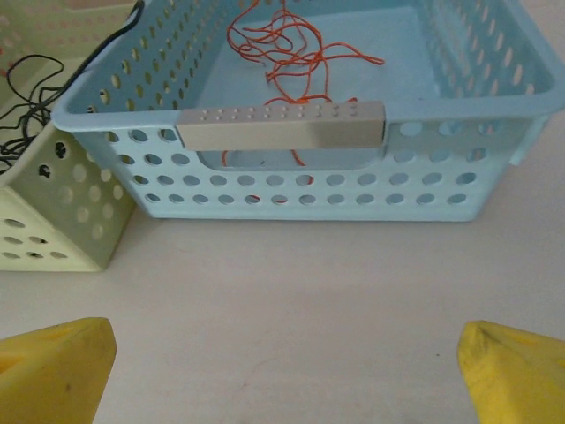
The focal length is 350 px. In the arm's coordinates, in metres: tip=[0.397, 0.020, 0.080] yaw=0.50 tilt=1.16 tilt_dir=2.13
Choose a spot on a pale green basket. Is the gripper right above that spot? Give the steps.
Pale green basket: at (65, 209)
Spot straight below the gripper: (307, 393)
Gap right in the image ~ -0.110 m
Gap up in the image ~ 0.072 m
Image right, in the arm's axes = (cos(yaw), sin(yaw)) = (cos(0.50), sin(0.50)) = (0.878, 0.479)
Image up, in the arm's axes = (-sin(yaw), cos(yaw)) = (-0.479, 0.878)
Move = gap right * image right + gap up * image up = -0.110 * (0.878, 0.479) + 0.072 * (-0.479, 0.878) = (-0.131, 0.011) m
Goal = tip + move = (0.397, 0.020) + (-0.131, 0.011) = (0.266, 0.031) m
Length of the move = sqrt((-0.131)**2 + 0.011**2) = 0.131 m
Lined up (within 0.02 m)? 0.131 >= 0.02, so no
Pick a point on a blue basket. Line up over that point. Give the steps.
Blue basket: at (470, 87)
Spot straight below the gripper: (307, 393)
Gap right in the image ~ 0.102 m
Gap up in the image ~ 0.148 m
Image right, in the arm's axes = (cos(yaw), sin(yaw)) = (cos(0.50), sin(0.50)) = (0.878, 0.479)
Image up, in the arm's axes = (-sin(yaw), cos(yaw)) = (-0.479, 0.878)
Move = gap right * image right + gap up * image up = 0.102 * (0.878, 0.479) + 0.148 * (-0.479, 0.878) = (0.019, 0.179) m
Goal = tip + move = (0.397, 0.020) + (0.019, 0.179) = (0.416, 0.199) m
Length of the move = sqrt(0.019**2 + 0.179**2) = 0.180 m
Lined up before the move (within 0.02 m)? 0.180 >= 0.02, so no
